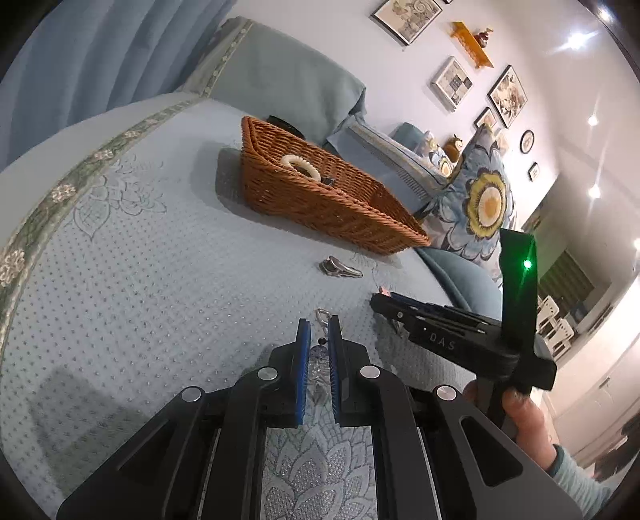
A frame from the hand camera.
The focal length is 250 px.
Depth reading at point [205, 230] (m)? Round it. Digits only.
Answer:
0.18
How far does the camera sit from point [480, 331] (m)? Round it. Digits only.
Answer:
0.14
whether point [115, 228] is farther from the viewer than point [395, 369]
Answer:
no
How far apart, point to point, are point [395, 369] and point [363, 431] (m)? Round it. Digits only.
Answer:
0.07
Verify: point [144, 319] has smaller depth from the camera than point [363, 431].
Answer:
yes
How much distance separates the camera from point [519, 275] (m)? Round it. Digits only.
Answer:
0.12
